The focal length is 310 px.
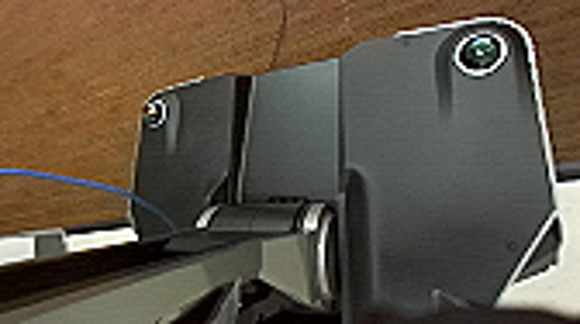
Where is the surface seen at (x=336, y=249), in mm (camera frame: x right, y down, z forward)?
(58, 108, 381)

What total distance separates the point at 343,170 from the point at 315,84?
0.157m

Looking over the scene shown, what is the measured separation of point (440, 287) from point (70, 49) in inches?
52.71

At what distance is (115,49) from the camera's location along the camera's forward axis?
102.8 centimetres

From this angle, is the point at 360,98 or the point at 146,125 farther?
the point at 146,125

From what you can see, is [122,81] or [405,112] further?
[122,81]

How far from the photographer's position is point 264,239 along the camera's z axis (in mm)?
283

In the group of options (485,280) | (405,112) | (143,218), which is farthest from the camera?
(143,218)

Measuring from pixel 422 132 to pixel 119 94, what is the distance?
97.9 centimetres

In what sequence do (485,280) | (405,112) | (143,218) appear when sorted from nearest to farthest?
(485,280) → (405,112) → (143,218)

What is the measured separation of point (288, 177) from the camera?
488 millimetres

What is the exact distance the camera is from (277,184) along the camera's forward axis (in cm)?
49.4

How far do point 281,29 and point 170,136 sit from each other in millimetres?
414

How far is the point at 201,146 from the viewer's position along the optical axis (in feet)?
1.774

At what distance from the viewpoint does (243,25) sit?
0.843 metres

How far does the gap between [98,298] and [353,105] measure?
0.366 metres

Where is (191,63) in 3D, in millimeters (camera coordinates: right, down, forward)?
(-287, -290, 919)

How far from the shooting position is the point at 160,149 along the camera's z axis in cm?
57.9

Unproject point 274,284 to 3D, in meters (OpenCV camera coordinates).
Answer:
(-0.013, 0.112, 0.283)

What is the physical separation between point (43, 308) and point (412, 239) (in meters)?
0.355

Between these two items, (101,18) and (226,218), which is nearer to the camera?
(226,218)

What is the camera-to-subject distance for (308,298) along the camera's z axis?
335mm

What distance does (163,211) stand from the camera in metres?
0.551
